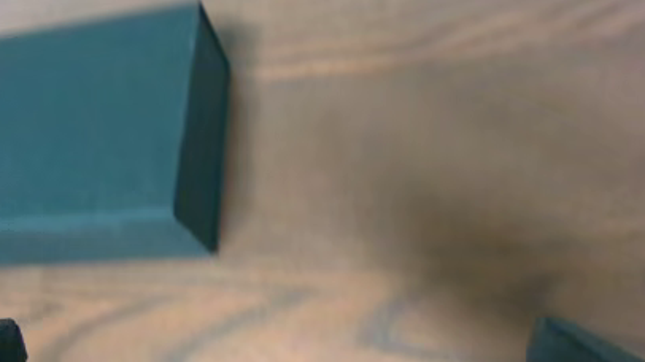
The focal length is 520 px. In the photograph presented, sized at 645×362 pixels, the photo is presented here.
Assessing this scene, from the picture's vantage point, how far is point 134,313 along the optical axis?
1.209 feet

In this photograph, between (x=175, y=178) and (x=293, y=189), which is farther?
(x=293, y=189)

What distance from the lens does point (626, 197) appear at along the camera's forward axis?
14.21 inches

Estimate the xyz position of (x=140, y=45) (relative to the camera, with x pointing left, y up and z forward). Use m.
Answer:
(0.137, 0.102, 0.373)

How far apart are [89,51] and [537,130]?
34.1 centimetres

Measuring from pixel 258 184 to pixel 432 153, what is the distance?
0.135 metres

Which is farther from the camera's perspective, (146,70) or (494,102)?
(494,102)

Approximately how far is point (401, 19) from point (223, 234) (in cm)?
24.2

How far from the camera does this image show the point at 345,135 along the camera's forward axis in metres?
0.413

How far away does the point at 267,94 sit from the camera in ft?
1.450

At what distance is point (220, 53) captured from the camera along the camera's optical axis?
0.428m

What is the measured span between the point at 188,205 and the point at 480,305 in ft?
0.651

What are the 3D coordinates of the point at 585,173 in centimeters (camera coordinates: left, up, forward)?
(-17.8, 0.5, 37.2)

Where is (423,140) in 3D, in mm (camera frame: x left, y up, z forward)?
(-75, 31, 401)

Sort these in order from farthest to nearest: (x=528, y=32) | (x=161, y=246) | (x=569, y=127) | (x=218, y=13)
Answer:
(x=218, y=13)
(x=528, y=32)
(x=569, y=127)
(x=161, y=246)

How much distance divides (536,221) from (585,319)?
2.63 inches

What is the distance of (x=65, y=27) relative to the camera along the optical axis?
397mm

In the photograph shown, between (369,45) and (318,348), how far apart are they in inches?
10.06

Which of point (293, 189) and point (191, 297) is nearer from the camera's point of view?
point (191, 297)

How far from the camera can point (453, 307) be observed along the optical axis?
0.343 metres

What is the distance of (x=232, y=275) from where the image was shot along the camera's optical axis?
0.372m

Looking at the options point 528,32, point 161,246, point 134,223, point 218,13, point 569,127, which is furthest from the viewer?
point 218,13

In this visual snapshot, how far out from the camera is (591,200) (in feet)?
1.190
